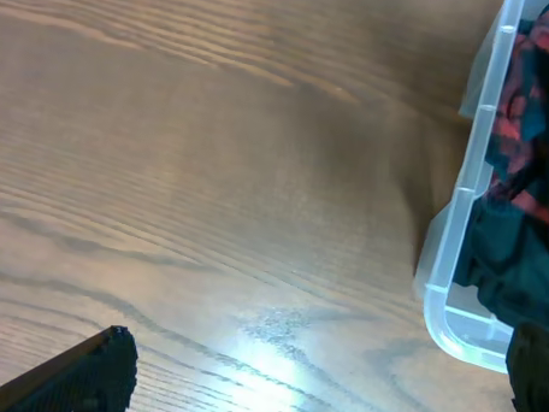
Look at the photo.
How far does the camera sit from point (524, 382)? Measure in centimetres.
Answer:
7.7
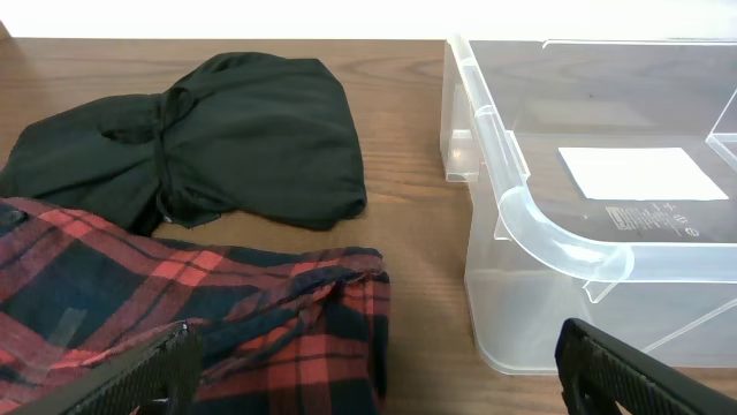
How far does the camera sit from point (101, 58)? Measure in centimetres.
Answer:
50.9
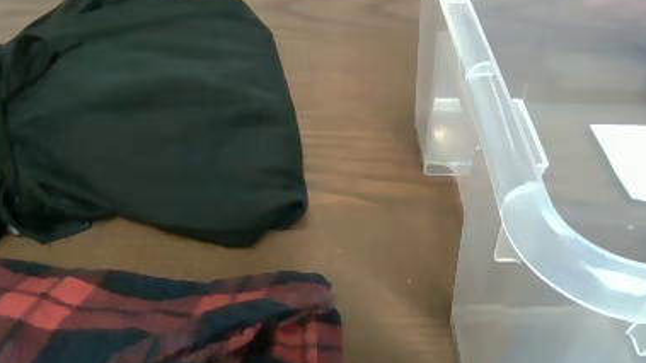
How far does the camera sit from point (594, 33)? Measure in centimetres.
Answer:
35.3
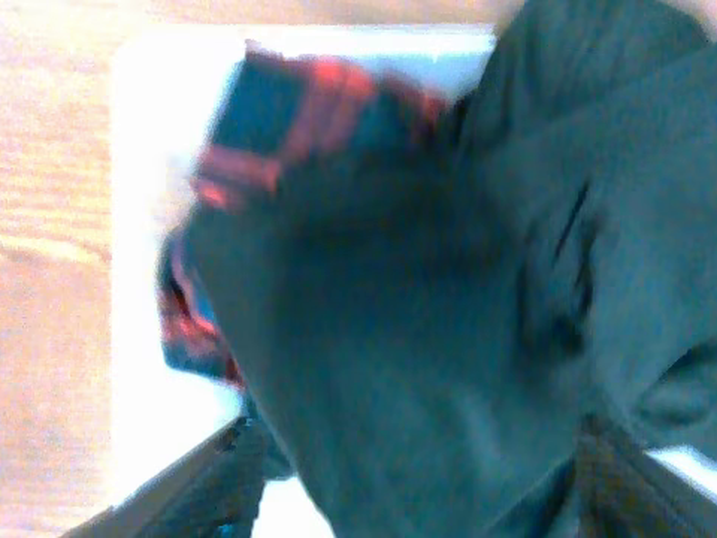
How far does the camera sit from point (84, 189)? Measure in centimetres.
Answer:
36.5
